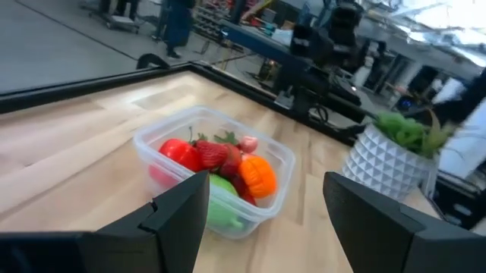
Question: To pick up the small red strawberry @ (x=213, y=151), how wide is it across, in millimetres? Roughly is fine. Number only.
Answer: 32

